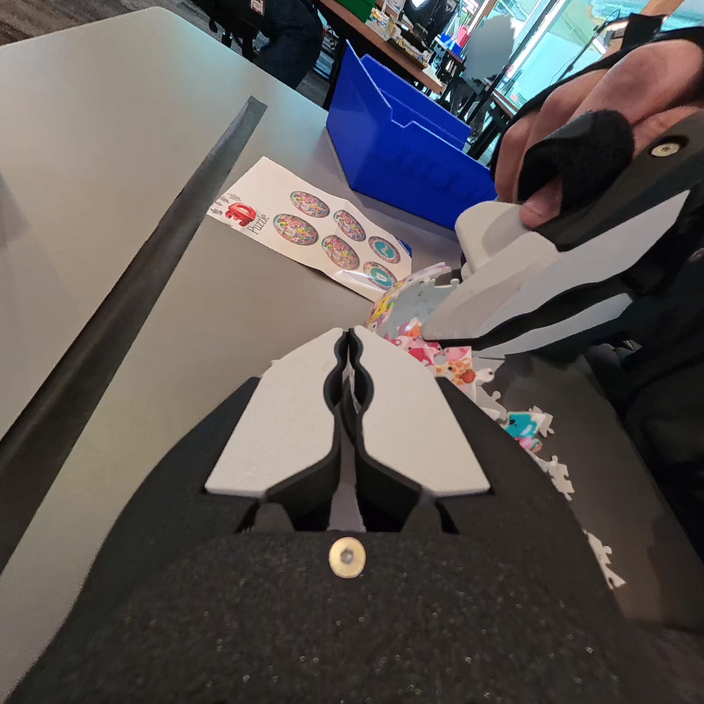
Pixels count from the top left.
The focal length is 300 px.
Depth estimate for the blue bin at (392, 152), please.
approximately 36.8 cm
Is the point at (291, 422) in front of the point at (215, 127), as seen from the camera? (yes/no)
yes
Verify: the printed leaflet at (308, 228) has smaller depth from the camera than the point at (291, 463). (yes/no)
no
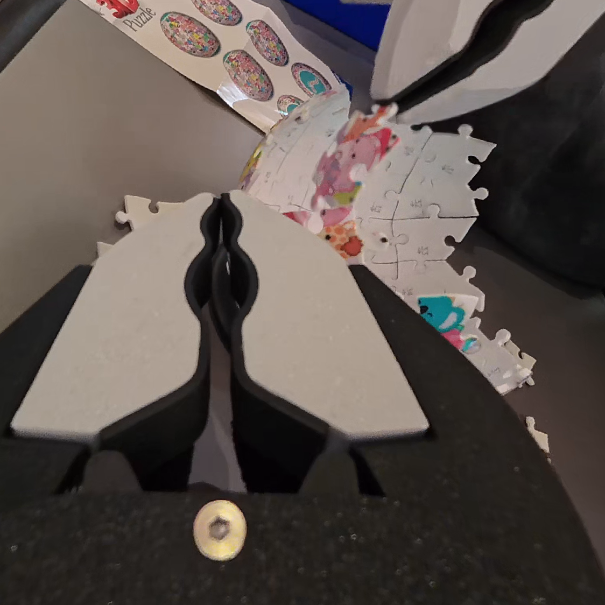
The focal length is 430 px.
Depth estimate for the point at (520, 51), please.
approximately 12.9 cm
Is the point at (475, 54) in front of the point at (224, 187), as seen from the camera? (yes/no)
yes
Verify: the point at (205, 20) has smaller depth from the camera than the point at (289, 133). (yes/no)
no
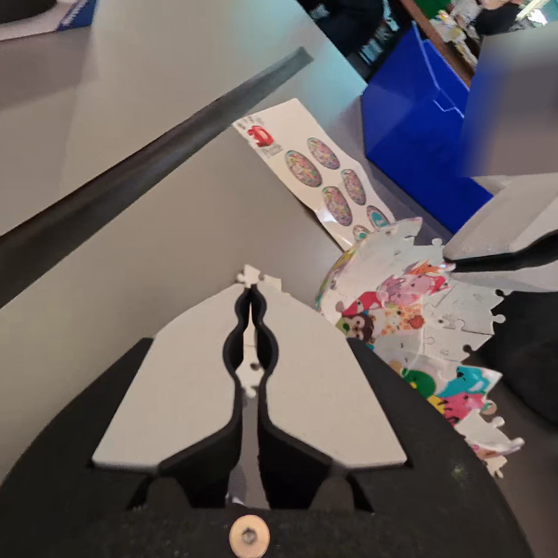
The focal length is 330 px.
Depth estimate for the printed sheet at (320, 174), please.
approximately 35.6 cm
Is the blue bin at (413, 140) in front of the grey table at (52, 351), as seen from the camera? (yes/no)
no
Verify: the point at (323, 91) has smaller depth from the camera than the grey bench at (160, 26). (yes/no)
no
